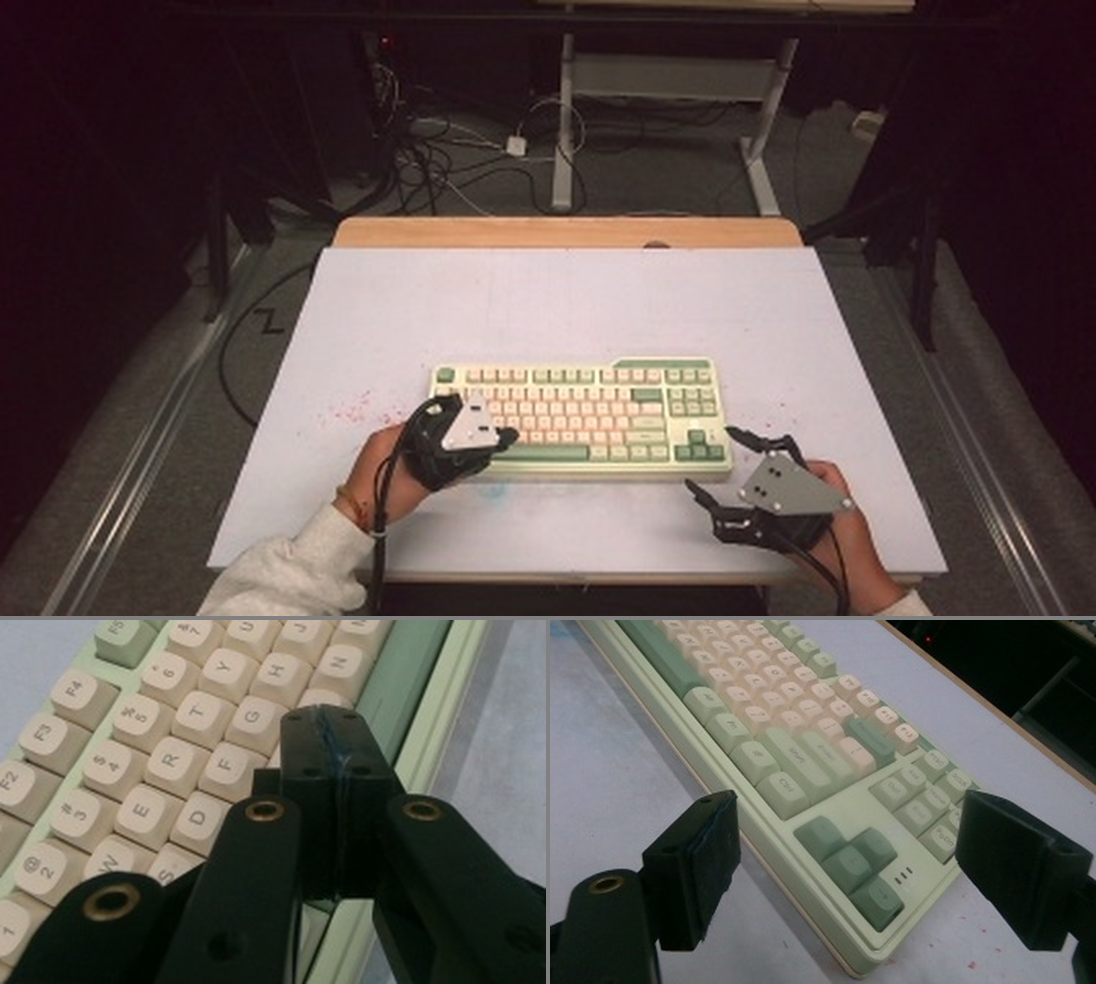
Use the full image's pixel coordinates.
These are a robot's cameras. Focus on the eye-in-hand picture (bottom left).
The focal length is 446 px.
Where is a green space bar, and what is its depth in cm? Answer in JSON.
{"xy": [403, 651], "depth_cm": 14.7}
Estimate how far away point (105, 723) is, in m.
0.158
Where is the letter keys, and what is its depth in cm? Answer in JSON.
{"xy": [199, 723], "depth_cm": 14.8}
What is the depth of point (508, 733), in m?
0.158
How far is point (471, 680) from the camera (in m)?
0.170
